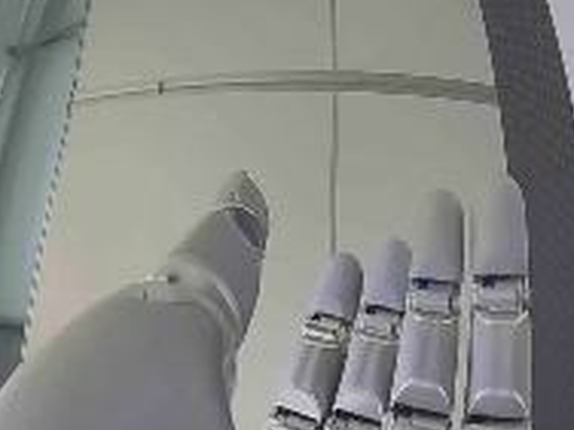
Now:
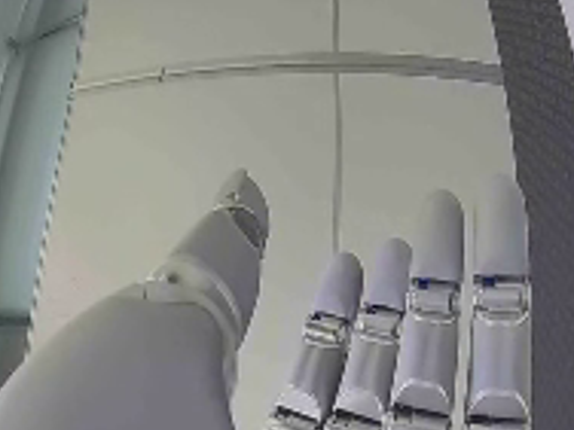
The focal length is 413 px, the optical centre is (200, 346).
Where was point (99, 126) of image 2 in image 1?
[97, 138]
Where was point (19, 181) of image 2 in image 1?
[17, 189]
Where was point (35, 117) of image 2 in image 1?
[33, 125]
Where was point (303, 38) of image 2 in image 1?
[302, 55]
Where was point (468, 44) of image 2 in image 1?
[465, 65]
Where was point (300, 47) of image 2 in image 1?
[298, 64]
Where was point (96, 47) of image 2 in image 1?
[95, 58]
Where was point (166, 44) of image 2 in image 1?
[165, 57]
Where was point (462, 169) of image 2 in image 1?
[457, 189]
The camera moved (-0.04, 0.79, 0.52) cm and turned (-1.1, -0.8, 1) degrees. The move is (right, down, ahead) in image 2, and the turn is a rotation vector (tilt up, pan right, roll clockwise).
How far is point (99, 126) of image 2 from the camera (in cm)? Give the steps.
Match in image 1: (97, 138)
Lens distortion: too large to triangulate
Depth by eye ≈ 117.3 cm
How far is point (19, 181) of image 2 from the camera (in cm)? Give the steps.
Match in image 1: (17, 189)
Lens distortion: too large to triangulate
Depth by eye ≈ 167.6 cm
